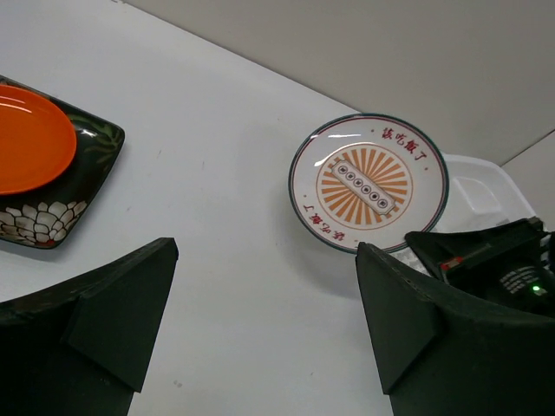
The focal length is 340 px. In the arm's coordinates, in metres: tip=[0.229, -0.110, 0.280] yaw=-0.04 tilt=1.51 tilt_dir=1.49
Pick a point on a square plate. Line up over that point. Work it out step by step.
Square plate: at (39, 217)
Where the gripper would land: (145, 362)
Gap right in the image ≈ -0.140 m
Gap up in the image ≈ 0.128 m
Image right, in the arm's axes = (cos(yaw), sin(yaw)) = (cos(-0.04), sin(-0.04)) = (0.999, -0.040)
Image up, in the arm's axes = (-sin(yaw), cos(yaw)) = (0.040, 0.999)
Move = gap right × image right + gap up × image up = -0.140 × (0.999, -0.040) + 0.128 × (0.040, 0.999) = (-0.135, 0.133) m
New position = tip + move = (0.229, -0.110) + (-0.135, 0.133) = (0.094, 0.023) m
Length of the move = √((-0.135)² + 0.133²) = 0.190 m
Already lined up (within 0.02 m)? 0.190 ≥ 0.02, so no
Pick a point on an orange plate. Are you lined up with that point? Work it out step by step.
Orange plate: at (37, 133)
Where the gripper would land: (145, 362)
Gap right in the image ≈ -0.178 m
Gap up in the image ≈ 0.229 m
Image right, in the arm's axes = (cos(yaw), sin(yaw)) = (cos(-0.04), sin(-0.04)) = (0.999, -0.040)
Image up, in the arm's axes = (-sin(yaw), cos(yaw)) = (0.040, 0.999)
Move = gap right × image right + gap up × image up = -0.178 × (0.999, -0.040) + 0.229 × (0.040, 0.999) = (-0.169, 0.236) m
New position = tip + move = (0.229, -0.110) + (-0.169, 0.236) = (0.060, 0.126) m
Length of the move = √((-0.169)² + 0.236²) = 0.290 m
Lined up (within 0.02 m)? 0.290 ≥ 0.02, so no
